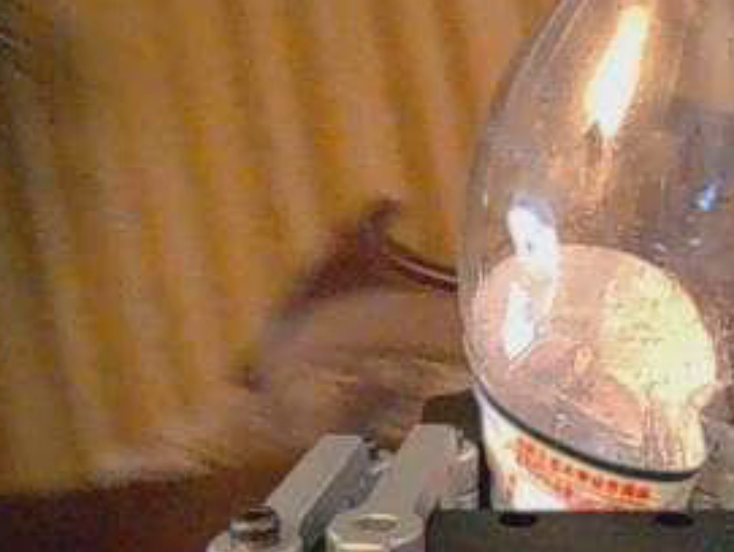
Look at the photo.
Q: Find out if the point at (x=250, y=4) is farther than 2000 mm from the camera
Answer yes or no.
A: yes
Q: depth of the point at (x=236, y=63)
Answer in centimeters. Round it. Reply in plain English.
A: Seen from the camera, the point at (x=236, y=63) lies at a depth of 258 cm.
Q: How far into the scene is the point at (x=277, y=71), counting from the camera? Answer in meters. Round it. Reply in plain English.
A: The camera sees the point at (x=277, y=71) at a depth of 2.55 m.
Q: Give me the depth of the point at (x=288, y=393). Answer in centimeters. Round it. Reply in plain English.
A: In camera coordinates, the point at (x=288, y=393) has a depth of 177 cm.
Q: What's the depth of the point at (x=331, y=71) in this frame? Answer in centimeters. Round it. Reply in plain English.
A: The point at (x=331, y=71) sits 250 cm from the camera.
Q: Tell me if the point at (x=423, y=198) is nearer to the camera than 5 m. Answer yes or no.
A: yes
